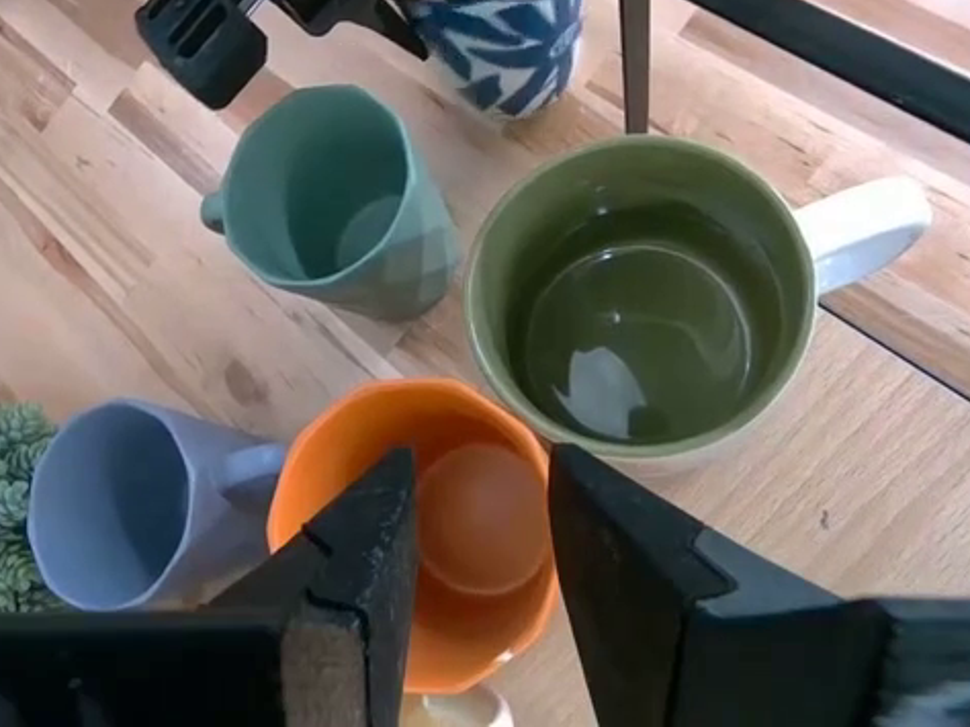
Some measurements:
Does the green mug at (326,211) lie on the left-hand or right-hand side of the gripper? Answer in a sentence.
Relative to the end effector, the green mug at (326,211) falls on the left.
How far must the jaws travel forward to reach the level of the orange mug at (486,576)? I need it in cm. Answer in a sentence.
Along where the gripper points, the separation between its tips and the orange mug at (486,576) is 12 centimeters.
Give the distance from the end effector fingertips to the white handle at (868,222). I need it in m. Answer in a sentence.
Measured at the fingertips, my distance to the white handle at (868,222) is 0.14 meters.
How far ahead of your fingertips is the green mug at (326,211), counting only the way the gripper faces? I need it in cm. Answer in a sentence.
Looking down the gripper's axis, the fingertips are behind the green mug at (326,211) by 26 centimeters.
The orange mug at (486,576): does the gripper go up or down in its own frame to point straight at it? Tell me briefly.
Move the gripper down.
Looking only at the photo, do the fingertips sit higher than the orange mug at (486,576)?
Yes.
